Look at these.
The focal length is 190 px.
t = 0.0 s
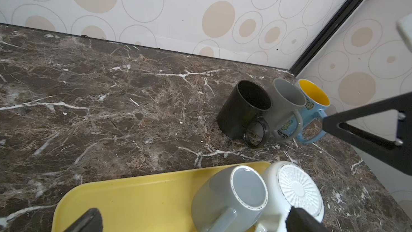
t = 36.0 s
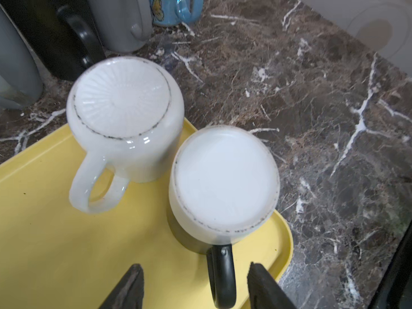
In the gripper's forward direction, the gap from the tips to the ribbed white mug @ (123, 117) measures 3.2 inches.
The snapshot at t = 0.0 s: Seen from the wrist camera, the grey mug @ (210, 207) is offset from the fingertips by 0.9 inches right.
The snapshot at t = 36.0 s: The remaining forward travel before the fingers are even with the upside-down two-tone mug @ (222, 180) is 1.5 inches.
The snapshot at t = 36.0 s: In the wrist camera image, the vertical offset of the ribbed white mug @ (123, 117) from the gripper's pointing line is 2.2 inches up.
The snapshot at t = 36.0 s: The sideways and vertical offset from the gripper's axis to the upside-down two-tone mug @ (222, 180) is 0.7 inches right and 1.2 inches up.
